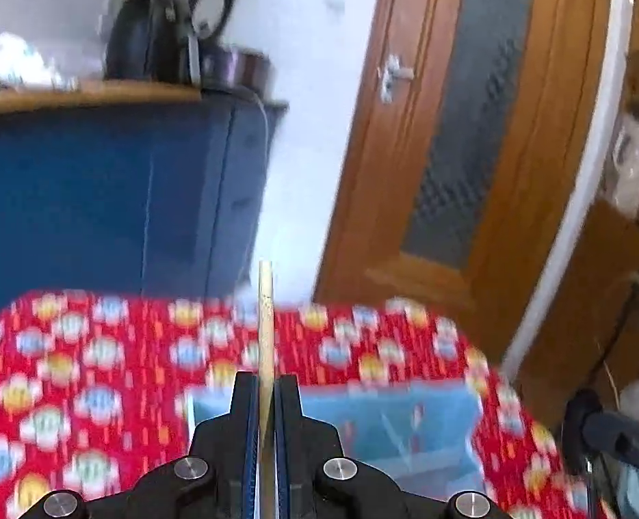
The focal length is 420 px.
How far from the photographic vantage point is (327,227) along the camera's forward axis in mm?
1652

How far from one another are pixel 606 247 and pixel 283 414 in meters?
1.334

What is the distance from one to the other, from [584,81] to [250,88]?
1.210 meters

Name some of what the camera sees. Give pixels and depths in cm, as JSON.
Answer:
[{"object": "single wooden chopstick", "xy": [266, 327], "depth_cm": 12.7}, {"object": "blurred blue box", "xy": [416, 423], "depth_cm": 27.7}]

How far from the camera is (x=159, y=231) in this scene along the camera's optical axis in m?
1.017

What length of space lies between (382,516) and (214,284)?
1460mm

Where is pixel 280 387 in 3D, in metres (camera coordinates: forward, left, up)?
(0.110, 0.010, -0.034)

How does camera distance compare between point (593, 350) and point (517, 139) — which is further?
point (517, 139)

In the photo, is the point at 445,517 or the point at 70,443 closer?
the point at 445,517

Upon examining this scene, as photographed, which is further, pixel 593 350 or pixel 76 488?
pixel 593 350

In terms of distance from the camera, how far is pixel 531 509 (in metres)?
0.295

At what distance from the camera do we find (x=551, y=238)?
1.421 meters

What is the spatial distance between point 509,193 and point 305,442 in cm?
153.4

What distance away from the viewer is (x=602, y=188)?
1.168 metres

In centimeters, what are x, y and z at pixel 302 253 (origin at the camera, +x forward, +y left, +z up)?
(171.2, 6.8, 2.5)

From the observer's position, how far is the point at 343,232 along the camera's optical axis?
161.7cm

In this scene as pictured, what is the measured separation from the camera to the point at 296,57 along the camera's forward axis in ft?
4.802

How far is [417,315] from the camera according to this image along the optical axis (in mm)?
587
